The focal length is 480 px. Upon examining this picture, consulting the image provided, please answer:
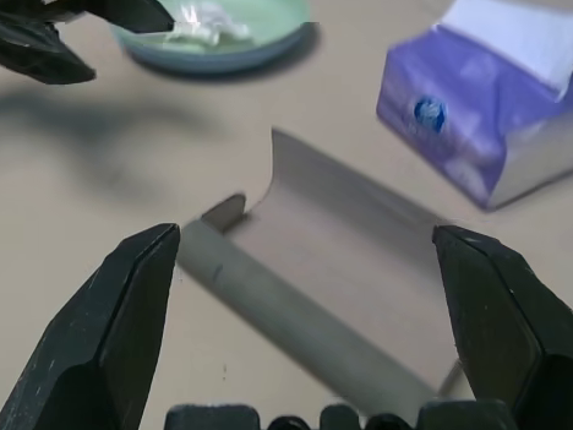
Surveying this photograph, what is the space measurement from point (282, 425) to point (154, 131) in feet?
1.038

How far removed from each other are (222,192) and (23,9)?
0.516 feet

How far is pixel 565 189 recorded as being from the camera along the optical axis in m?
0.331

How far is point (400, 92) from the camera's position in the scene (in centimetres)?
33.5

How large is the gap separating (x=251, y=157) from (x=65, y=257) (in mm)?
139

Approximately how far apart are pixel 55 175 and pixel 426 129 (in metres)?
0.249

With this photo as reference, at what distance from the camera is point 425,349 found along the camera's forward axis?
0.239 meters

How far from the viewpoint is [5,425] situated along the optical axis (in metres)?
0.064

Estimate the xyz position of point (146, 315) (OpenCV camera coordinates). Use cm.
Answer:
(-2.9, 2.1, 9.9)

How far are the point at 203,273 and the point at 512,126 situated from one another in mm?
193

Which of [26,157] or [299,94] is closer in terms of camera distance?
[26,157]

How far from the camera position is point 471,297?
0.340ft

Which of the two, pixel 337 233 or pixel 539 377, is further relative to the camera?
pixel 337 233

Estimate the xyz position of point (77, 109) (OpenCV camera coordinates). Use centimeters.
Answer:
(-16.3, -8.2, 36.4)

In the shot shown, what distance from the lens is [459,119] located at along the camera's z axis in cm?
30.2

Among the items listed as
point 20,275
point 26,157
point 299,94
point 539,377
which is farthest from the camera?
point 299,94

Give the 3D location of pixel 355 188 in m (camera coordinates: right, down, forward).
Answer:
(0.037, -0.015, 0.260)

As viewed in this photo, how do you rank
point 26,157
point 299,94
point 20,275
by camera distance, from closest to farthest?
1. point 20,275
2. point 26,157
3. point 299,94

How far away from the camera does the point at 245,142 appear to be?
0.348 meters

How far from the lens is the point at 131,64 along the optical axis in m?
0.416

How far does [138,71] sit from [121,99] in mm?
45

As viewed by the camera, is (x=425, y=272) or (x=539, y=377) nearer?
(x=539, y=377)

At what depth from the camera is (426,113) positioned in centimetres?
31.8
